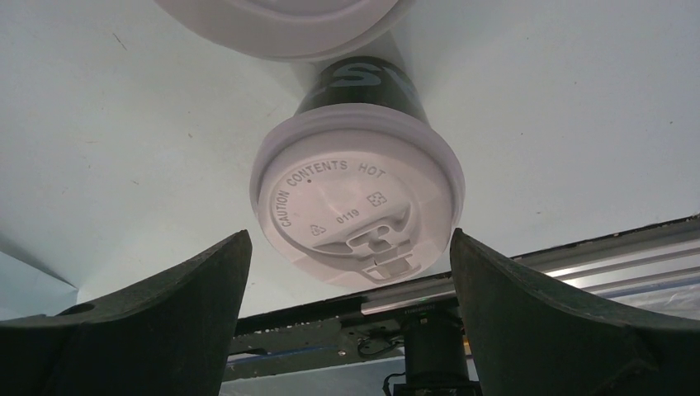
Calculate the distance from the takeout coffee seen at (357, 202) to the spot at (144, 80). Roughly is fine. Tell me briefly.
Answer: Close to 0.17 m.
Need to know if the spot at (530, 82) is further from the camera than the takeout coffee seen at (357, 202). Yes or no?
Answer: Yes.
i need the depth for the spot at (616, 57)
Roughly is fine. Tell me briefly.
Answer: The camera is 0.19 m from the spot at (616, 57).
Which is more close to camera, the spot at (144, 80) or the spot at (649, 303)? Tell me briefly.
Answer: Pretty sure it's the spot at (144, 80).
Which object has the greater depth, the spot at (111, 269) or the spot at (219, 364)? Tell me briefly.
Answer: The spot at (111, 269).
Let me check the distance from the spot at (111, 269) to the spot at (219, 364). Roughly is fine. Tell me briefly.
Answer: My estimate is 0.33 m.
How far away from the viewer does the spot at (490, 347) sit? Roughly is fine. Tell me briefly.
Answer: Depth: 0.11 m.
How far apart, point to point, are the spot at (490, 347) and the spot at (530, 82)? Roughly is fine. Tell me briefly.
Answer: About 0.16 m, straight-line.
